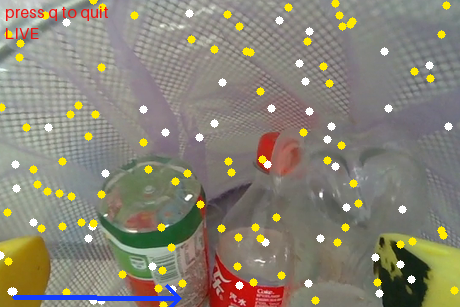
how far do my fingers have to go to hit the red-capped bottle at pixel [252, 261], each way 27 millimeters right; 92 millimeters down; 80 millimeters forward
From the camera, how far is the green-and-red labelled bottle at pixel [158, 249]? ~176 millimeters
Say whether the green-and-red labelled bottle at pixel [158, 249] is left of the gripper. Yes
